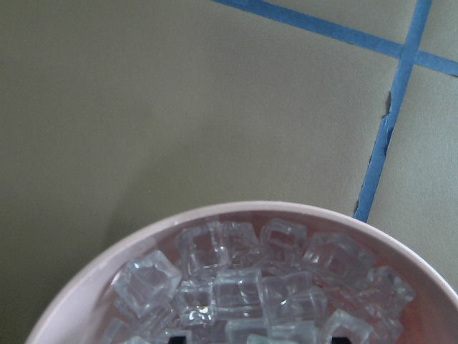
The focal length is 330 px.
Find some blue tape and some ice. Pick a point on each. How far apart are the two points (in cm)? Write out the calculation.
Blue tape: pixel (412, 46), depth ≈ 22.9 cm
Ice: pixel (237, 290), depth ≈ 16.9 cm
Offset in the image plane ≈ 19.1 cm
Depth offset = 22.9 - 16.9 = 6.0 cm
Straight-line distance = sqrt(offset in the image plane^2 + depth offset^2) = sqrt(19.1^2 + 6.0^2) = 20.0 cm
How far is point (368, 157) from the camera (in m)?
0.230
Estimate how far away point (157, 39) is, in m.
0.225
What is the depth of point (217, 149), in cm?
22.7
